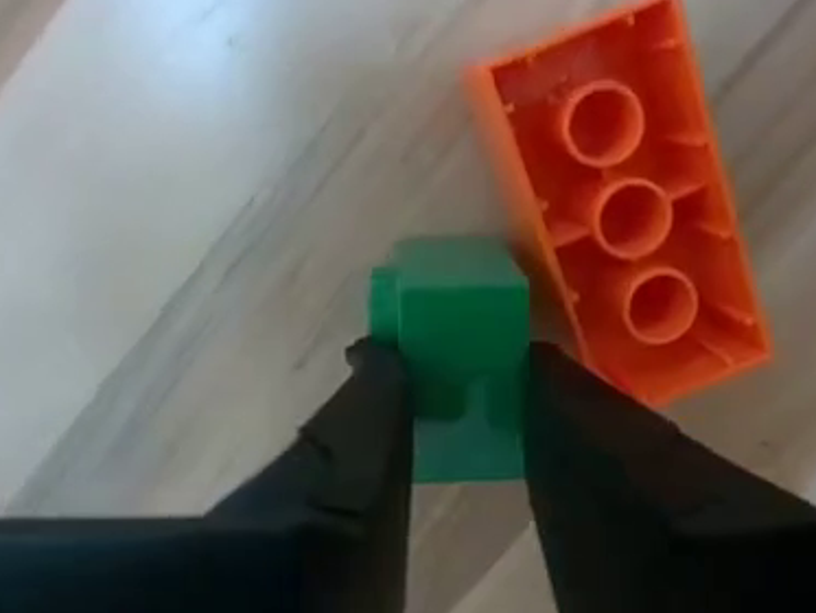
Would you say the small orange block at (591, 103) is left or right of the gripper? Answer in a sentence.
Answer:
With the gripper as reference, the small orange block at (591, 103) sits to the right.
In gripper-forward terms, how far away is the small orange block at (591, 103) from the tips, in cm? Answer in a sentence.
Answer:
The gripper's remaining advance to be level with the small orange block at (591, 103) is 1.8 centimetres.
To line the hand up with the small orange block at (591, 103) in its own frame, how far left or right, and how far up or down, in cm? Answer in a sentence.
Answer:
The in-plane displacement from the gripper axis to the small orange block at (591, 103) amounts to 2.1 centimetres right and 4.0 centimetres up.
